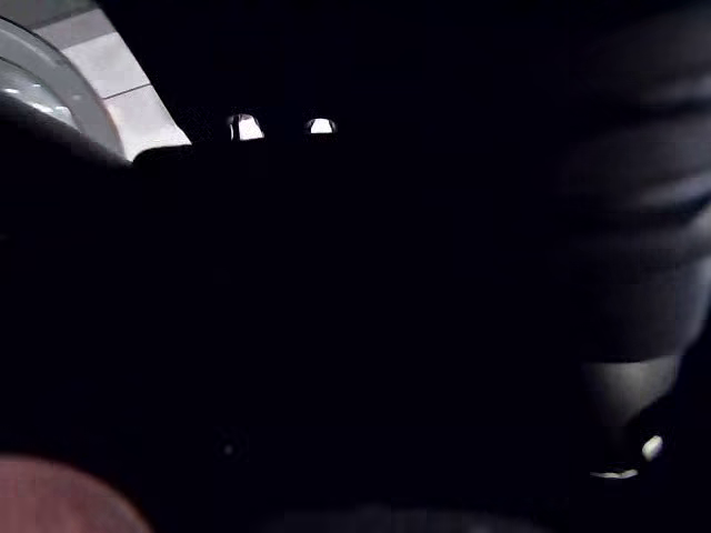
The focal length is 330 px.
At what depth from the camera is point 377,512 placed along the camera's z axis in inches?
4.19

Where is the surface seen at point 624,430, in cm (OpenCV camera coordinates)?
(9.8, 5.7, 12.4)

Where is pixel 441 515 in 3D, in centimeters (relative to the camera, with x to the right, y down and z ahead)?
(2.5, 7.7, 10.8)

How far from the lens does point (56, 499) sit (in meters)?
0.087

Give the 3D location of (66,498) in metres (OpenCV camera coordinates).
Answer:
(-0.080, 0.059, 0.088)

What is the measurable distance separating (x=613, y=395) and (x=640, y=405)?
22 mm

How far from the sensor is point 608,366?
0.113 meters

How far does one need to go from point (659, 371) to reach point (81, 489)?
0.197 metres

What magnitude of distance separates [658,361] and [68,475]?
19.9 centimetres

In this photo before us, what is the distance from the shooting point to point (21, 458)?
93 millimetres

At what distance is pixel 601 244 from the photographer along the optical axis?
0.357ft

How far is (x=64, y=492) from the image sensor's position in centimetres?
8.9

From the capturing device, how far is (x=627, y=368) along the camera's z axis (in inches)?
4.59

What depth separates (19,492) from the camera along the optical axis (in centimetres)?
8.4

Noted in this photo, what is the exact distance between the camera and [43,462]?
94 mm

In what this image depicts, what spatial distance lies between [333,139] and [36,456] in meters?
0.133
